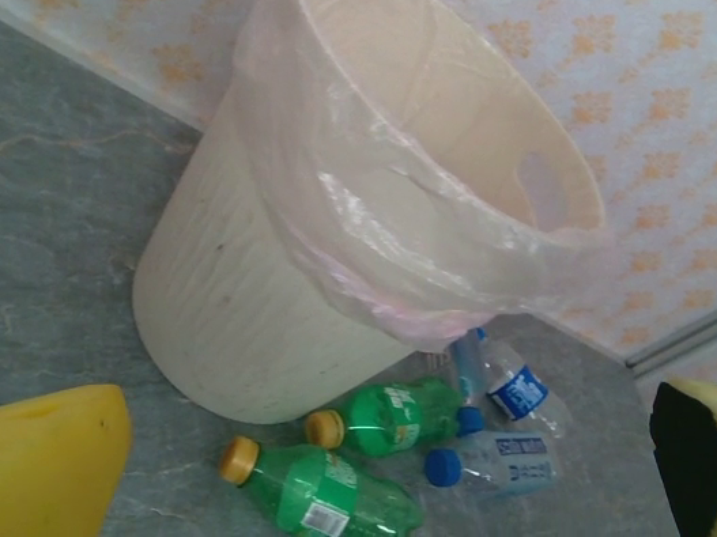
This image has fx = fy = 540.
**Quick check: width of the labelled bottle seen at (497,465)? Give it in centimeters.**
6.0

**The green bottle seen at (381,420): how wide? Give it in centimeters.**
5.8

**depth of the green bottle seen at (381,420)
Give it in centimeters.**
45.8

